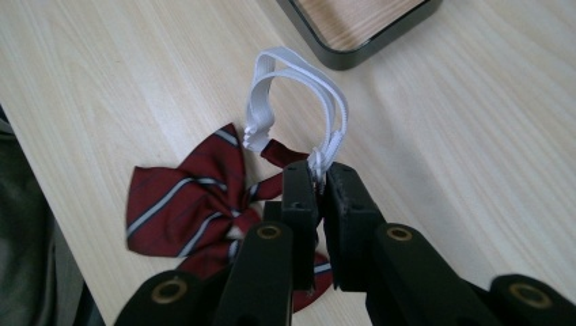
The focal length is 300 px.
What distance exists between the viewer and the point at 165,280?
58 mm

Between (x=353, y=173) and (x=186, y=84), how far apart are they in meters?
0.169

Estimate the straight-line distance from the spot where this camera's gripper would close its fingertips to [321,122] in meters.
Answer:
0.102

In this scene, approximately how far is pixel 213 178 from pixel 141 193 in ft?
0.183

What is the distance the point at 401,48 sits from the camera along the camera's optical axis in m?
0.204

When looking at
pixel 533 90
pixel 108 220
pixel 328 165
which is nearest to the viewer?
pixel 328 165

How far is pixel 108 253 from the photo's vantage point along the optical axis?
8.53 inches

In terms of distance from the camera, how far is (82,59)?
0.232m

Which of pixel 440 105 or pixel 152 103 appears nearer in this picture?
pixel 440 105

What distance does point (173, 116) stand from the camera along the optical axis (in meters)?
0.219

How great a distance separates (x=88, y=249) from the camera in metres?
0.219

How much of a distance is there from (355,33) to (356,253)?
170mm

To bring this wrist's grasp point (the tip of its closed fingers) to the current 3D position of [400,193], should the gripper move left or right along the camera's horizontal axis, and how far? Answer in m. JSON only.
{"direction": "right", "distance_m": 0.066}

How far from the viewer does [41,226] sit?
0.298 meters

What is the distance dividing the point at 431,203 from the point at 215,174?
0.480ft

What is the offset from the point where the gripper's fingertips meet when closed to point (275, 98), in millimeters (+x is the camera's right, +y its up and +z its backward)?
(-18, 53, -100)

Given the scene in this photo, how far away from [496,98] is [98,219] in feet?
0.966

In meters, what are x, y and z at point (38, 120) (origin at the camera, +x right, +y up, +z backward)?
(-0.198, 0.034, -0.233)

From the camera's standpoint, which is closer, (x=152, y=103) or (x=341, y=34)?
(x=341, y=34)

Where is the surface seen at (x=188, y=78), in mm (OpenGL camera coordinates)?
(-74, 63, -220)

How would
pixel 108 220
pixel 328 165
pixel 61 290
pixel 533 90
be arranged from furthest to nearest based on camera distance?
pixel 61 290 > pixel 108 220 > pixel 533 90 > pixel 328 165

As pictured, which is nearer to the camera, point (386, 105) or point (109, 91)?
point (386, 105)

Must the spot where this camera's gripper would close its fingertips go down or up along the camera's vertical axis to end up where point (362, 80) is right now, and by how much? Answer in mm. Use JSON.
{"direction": "up", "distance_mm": 64}

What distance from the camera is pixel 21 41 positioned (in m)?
0.240

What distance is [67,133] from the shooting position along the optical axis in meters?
0.229

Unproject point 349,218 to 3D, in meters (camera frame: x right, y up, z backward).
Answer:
(0.015, -0.014, -0.074)

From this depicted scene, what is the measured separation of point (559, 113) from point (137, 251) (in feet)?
0.978
